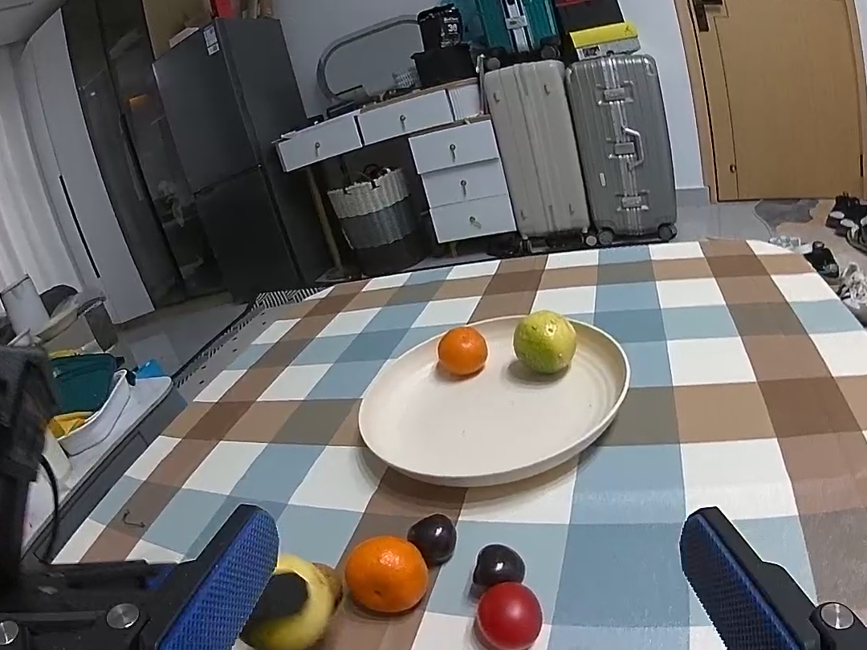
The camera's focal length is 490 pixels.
**Return the name of the smaller real object: the tomato at (506, 621) or the green fruit at (543, 339).**
the tomato

**The green fruit at (543, 339) is fixed in place; which horizontal direction should the orange at (386, 574) be shifted to reach it?**
right

**In camera depth, does carrying the orange at (386, 574) to the cream plate at (506, 422) take it farther from the lens or closer to the lens?**
farther

**Relative to the tomato at (506, 621), how far left/right, up/down and forward/back is the orange at (386, 574), using the camera's directions? Answer in centimetres. Round it.**
left 6 cm / up 1 cm / forward 2 cm

